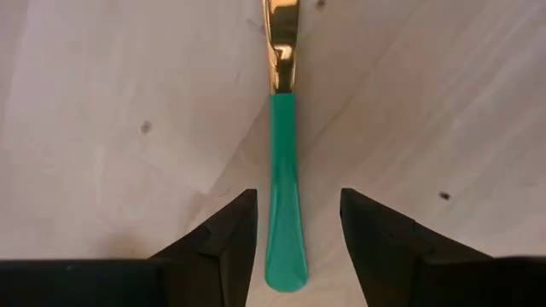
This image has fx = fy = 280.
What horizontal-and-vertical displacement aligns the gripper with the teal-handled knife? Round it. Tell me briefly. Slide 0cm to the left and 5cm down.
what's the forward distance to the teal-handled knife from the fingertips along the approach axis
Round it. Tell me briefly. About 1cm along the axis.
